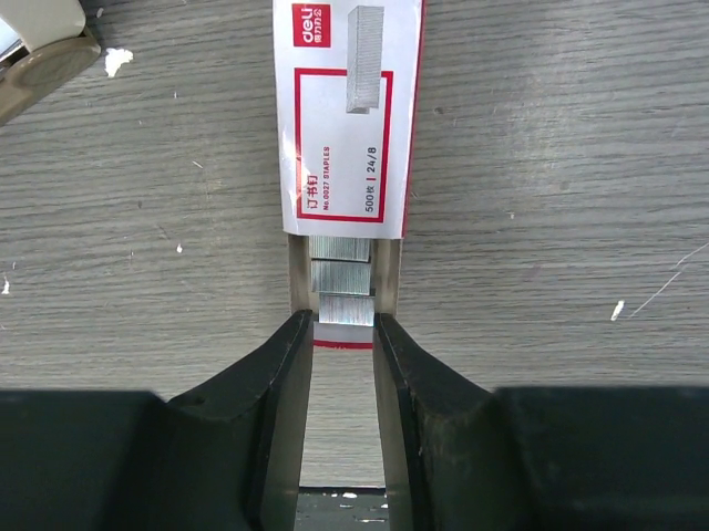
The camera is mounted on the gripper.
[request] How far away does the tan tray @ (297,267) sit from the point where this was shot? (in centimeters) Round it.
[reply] 16 cm.
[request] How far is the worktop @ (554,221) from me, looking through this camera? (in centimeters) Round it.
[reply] 14 cm.
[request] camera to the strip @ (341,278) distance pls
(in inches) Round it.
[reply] 6 in.
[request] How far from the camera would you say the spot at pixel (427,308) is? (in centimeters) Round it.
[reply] 16 cm.
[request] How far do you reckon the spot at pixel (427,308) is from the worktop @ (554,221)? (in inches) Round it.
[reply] 2 in.
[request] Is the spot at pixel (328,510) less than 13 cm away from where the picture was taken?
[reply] No.
